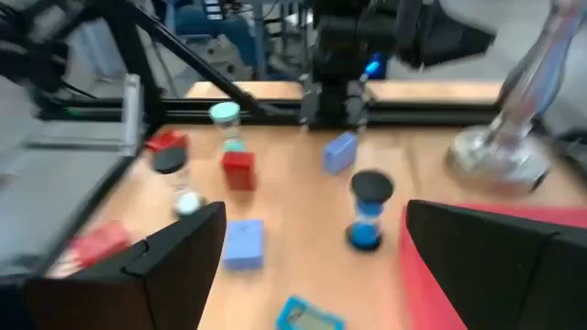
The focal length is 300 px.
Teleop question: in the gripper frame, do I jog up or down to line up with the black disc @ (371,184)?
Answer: It's down in the gripper's frame.
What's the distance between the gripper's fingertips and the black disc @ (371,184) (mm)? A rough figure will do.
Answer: 225 millimetres from the fingertips.
